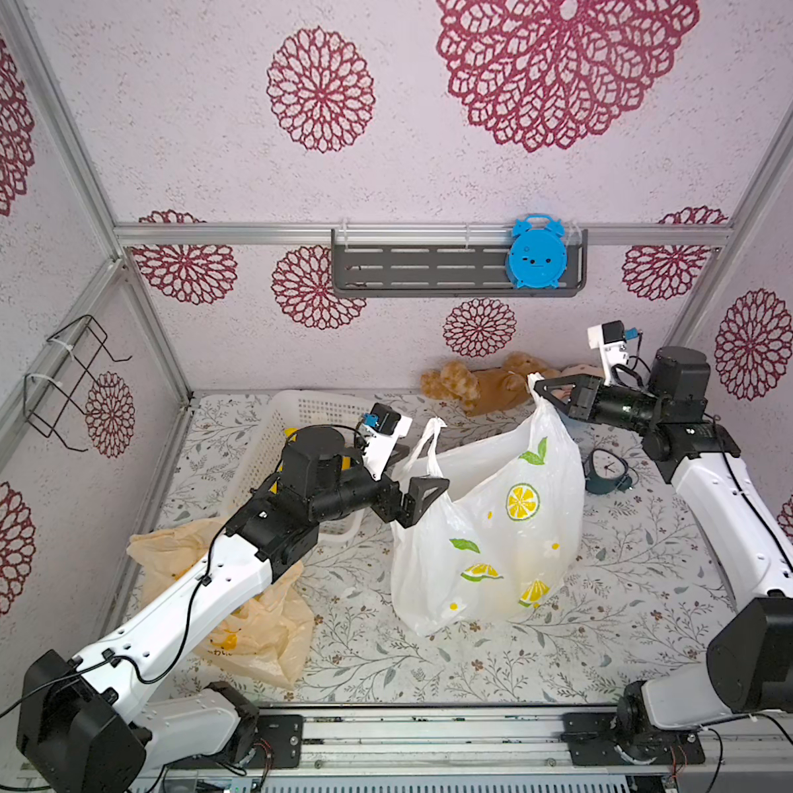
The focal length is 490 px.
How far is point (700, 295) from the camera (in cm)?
104.2
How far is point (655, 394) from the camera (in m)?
0.64
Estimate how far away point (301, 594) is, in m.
0.91
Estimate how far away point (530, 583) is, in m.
0.83
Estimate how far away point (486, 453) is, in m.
0.80
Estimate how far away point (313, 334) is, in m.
1.15
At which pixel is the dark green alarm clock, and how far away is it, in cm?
(610, 472), 103.8 cm
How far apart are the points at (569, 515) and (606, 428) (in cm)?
44.3
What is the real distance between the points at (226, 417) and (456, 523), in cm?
72.6
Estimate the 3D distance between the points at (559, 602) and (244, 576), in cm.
62.8
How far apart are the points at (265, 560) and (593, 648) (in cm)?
62.9
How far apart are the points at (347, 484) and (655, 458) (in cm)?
37.7
